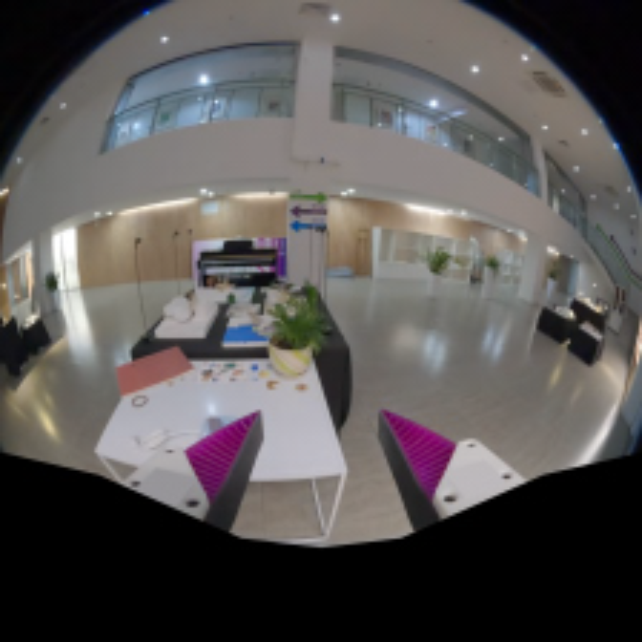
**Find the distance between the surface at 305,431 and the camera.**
0.72 m

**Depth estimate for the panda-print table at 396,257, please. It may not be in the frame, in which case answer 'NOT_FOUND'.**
NOT_FOUND

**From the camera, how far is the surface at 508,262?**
6.48 m

